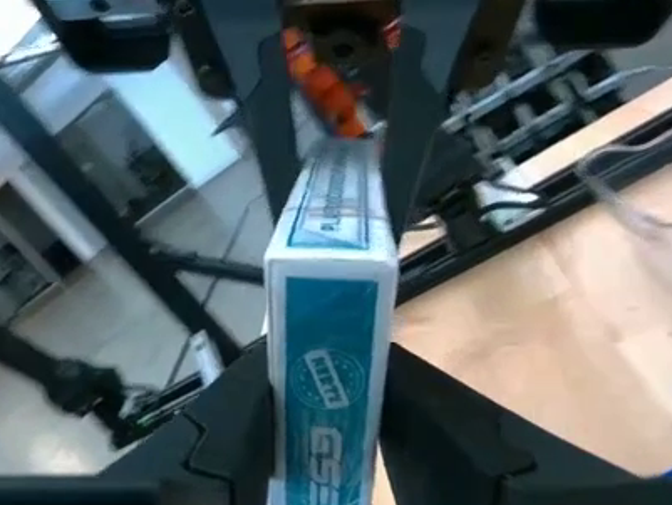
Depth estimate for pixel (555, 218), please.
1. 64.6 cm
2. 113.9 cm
1
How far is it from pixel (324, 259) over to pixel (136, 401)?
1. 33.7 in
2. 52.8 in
1
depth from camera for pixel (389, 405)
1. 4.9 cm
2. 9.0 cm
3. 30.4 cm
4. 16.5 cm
2
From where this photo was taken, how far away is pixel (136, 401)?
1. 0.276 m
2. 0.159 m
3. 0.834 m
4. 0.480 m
3
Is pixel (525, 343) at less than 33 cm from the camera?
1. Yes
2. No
2
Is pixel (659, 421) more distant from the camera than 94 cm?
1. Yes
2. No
2
